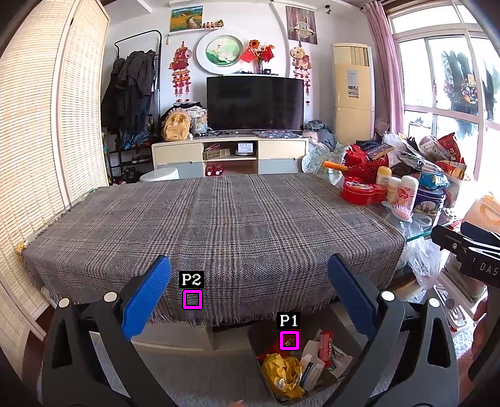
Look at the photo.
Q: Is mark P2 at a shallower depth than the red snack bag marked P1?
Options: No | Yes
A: Yes
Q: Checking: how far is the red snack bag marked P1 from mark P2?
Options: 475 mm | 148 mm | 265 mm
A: 265 mm
